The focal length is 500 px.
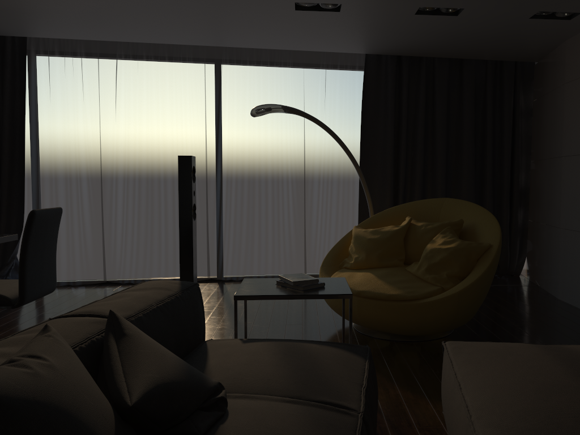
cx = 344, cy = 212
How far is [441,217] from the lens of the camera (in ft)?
13.9

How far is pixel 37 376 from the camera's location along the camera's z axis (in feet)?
3.47

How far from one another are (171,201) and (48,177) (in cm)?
128

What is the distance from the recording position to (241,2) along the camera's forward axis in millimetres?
3804

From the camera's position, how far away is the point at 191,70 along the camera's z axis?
5425 mm

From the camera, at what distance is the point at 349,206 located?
586 centimetres

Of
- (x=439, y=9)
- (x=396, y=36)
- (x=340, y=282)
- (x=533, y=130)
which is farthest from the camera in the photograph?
(x=533, y=130)

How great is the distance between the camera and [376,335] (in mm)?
3662

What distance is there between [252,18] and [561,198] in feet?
10.9

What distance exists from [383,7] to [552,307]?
3015mm

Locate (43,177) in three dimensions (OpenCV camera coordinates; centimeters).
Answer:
(-317, -37, 524)

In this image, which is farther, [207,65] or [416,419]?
[207,65]

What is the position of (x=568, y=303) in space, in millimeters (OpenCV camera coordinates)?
(2115, 859, 4715)

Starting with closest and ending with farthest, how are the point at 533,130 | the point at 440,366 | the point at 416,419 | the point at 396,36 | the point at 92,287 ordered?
the point at 416,419 → the point at 440,366 → the point at 396,36 → the point at 92,287 → the point at 533,130

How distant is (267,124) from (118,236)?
80.0 inches

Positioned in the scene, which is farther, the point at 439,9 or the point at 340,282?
the point at 439,9

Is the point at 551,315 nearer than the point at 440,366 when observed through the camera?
No

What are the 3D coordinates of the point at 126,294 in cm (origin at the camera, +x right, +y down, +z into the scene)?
(-88, 33, 201)

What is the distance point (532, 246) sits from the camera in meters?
5.76

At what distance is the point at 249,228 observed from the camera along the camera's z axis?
224 inches

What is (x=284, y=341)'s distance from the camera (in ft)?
7.17

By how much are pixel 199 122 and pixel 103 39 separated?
121 centimetres

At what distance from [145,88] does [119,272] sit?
202cm
